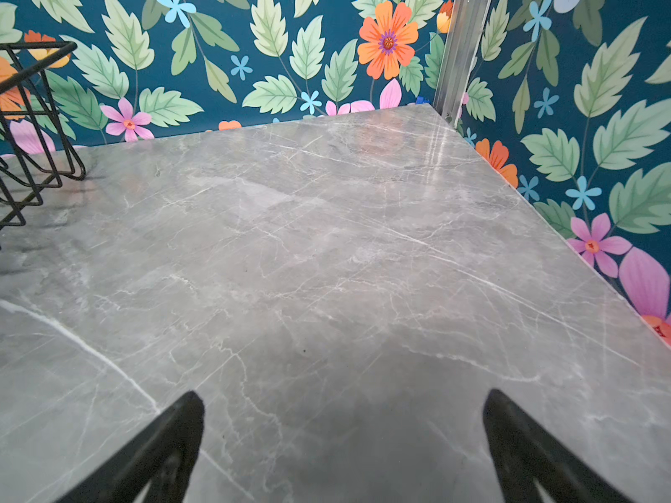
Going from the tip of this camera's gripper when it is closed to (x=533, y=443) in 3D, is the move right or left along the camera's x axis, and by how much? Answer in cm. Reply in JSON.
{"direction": "right", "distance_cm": 4.8}

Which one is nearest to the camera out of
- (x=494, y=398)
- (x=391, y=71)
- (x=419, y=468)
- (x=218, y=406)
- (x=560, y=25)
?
(x=494, y=398)

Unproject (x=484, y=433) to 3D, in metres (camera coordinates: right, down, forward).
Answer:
(0.083, 0.095, 0.160)

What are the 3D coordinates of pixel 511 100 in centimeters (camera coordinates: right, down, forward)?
(21.2, -17.1, 33.8)

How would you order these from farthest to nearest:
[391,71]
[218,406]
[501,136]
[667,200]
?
[391,71] → [501,136] → [667,200] → [218,406]

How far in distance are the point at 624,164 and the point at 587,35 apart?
11.8 centimetres

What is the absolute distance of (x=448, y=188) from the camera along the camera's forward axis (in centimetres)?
30.2

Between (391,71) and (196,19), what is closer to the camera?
(196,19)

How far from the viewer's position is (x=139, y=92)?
0.35 meters

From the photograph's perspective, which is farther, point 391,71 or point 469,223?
point 391,71

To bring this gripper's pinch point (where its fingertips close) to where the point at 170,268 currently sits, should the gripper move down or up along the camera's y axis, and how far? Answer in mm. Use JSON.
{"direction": "up", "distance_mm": 35}

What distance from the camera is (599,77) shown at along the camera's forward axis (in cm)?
24.8

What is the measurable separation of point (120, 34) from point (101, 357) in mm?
328

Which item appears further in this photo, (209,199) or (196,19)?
(196,19)

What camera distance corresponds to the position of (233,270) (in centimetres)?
23.4

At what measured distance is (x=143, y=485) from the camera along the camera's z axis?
7.7cm

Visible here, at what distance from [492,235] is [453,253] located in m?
0.05

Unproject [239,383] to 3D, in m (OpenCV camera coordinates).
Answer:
(-0.060, 0.077, 0.179)

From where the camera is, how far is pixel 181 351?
19.1cm

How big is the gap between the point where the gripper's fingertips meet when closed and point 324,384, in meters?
0.09

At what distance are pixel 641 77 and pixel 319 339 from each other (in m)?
0.32

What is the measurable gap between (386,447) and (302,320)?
0.09 meters

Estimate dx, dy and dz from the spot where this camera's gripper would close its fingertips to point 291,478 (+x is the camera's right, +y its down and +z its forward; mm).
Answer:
(-23, 62, 53)

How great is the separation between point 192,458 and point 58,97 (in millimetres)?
426

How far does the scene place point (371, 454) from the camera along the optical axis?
0.15 meters

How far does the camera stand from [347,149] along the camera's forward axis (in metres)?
0.35

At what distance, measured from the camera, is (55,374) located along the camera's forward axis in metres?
0.18
